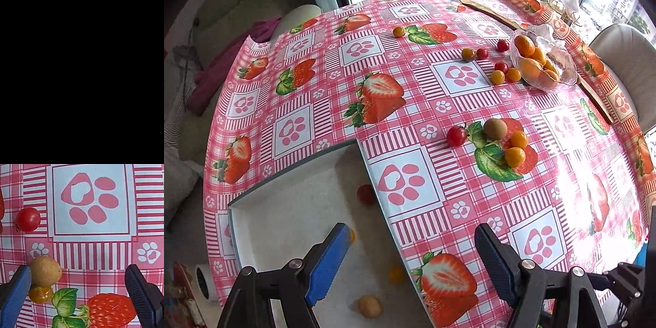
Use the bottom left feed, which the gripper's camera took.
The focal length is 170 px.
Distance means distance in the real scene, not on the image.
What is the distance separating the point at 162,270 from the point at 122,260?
37 mm

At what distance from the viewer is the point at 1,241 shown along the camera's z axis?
0.543 feet

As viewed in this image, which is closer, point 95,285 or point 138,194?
point 138,194

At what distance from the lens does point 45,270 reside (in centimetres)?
13.4

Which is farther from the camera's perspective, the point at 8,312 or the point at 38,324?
the point at 38,324

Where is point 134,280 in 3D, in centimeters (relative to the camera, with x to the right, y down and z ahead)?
(3.1, 2.1, 9.8)

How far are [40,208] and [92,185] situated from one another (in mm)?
51

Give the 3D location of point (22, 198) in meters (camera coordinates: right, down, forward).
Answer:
(-0.058, -0.045, 0.153)

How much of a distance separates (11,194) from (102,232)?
96 millimetres

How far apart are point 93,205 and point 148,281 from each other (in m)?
0.081

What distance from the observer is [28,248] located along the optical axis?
0.522 feet

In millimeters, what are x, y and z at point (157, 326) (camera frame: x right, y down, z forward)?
(35, 38, 68)

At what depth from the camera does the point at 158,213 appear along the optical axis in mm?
128

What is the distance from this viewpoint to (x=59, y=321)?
0.539 ft

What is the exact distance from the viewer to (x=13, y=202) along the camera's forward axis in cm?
15.5

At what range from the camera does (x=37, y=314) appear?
16.9 cm

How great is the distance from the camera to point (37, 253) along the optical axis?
158 millimetres

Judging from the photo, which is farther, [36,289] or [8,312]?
[36,289]

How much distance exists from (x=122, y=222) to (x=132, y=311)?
0.082 meters

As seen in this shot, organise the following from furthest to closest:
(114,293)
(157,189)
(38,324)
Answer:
1. (38,324)
2. (114,293)
3. (157,189)

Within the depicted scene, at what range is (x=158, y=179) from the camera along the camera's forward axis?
0.123m

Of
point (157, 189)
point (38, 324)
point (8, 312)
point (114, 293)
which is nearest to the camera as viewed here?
point (8, 312)

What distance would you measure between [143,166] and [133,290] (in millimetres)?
97
